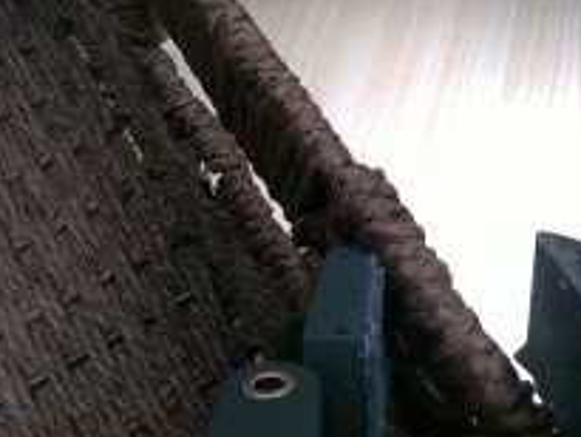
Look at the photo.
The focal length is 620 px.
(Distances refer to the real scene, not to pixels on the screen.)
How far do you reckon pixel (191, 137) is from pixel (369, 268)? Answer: About 11.9 centimeters
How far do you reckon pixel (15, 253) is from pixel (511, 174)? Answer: About 18.2 centimeters
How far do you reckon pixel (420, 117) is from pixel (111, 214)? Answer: About 12.5 centimeters
